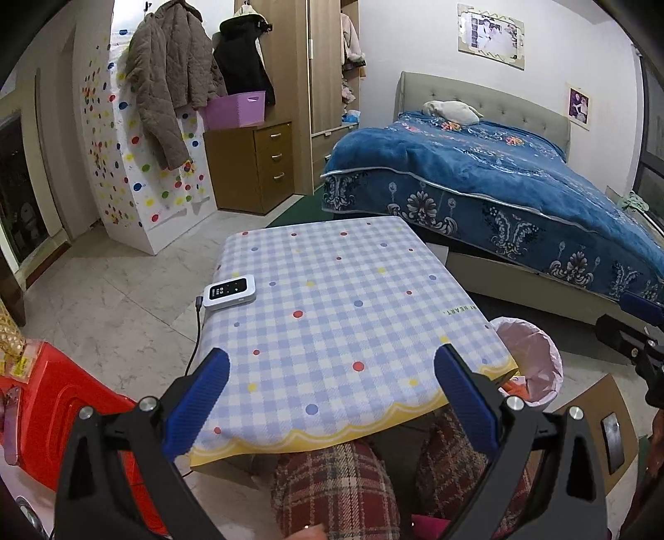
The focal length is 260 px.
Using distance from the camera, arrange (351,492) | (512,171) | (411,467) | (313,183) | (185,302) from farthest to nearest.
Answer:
(313,183)
(185,302)
(512,171)
(411,467)
(351,492)

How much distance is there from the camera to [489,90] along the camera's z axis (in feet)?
5.226

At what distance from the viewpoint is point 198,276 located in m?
1.152

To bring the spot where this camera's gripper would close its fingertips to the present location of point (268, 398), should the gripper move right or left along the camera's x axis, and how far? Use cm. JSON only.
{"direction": "left", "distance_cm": 7.8}

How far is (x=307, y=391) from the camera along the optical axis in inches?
11.66

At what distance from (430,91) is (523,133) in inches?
38.71

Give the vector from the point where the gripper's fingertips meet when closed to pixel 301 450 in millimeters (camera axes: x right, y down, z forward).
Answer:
(-35, 163, 121)

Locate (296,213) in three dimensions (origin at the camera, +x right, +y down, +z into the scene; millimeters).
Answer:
(-224, -427, 1584)

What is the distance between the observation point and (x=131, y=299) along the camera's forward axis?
1024mm

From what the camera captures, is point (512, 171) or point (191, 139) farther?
point (191, 139)

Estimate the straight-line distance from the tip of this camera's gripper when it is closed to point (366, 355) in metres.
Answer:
0.222

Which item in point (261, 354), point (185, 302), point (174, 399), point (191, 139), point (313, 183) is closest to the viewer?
point (174, 399)

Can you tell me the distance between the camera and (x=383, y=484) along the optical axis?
240 millimetres

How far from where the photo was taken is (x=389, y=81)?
1990mm

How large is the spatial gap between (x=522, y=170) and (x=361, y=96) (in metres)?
2.177

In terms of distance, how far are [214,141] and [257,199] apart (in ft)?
1.640

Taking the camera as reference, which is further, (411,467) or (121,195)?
(121,195)

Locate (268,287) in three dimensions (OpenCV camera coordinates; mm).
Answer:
(-112, 11, 444)

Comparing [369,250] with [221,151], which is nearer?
[369,250]

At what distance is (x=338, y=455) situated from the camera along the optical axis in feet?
0.842

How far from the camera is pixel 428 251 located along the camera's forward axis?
0.542 meters

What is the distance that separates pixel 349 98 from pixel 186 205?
1733mm

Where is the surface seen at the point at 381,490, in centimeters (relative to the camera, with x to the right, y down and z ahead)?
(6.1, 25.5, 22.9)

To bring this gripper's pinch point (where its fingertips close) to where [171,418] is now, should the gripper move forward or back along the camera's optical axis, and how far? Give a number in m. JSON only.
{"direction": "back", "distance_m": 0.070}

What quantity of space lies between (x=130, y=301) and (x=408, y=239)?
130.0 cm

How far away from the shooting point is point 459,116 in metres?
1.612

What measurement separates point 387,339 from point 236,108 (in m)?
1.512
